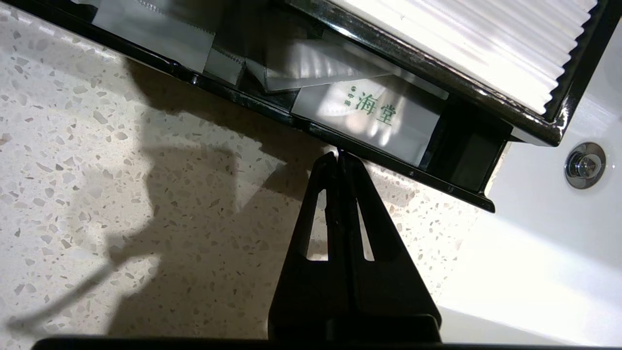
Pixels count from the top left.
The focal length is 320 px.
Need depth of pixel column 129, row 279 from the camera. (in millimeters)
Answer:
I'd estimate 163 millimeters.
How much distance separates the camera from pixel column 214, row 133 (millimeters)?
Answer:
Close to 159 millimeters.
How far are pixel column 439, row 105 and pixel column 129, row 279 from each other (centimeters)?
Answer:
Straight line: 17.7 centimeters.
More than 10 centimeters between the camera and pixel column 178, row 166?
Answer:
yes
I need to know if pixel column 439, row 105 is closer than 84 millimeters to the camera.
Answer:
no
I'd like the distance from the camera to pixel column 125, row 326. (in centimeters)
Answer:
Looks like 16.3 centimeters.
